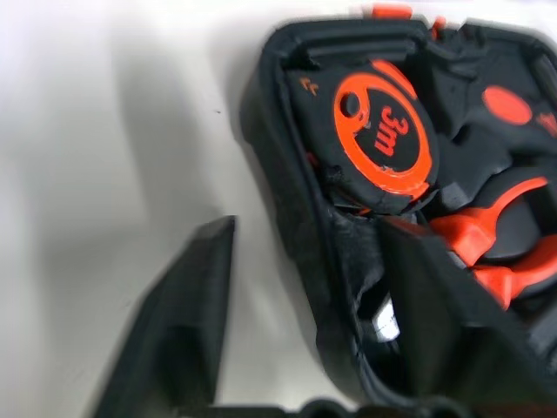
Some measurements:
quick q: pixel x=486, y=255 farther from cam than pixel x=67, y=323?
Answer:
Yes.
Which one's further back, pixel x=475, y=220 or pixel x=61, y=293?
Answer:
pixel x=475, y=220
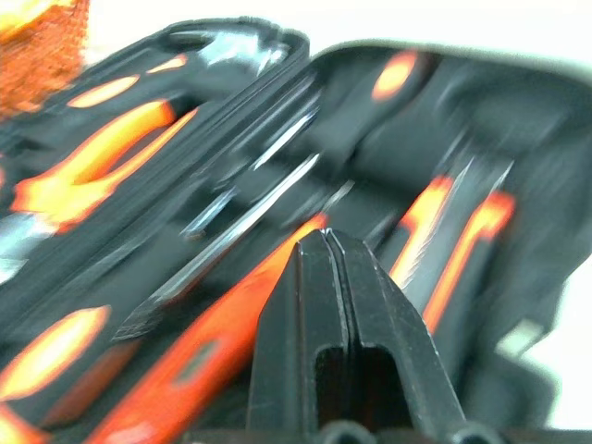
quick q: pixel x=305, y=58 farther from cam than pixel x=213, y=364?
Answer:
Yes.
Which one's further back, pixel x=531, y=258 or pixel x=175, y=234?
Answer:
pixel x=175, y=234
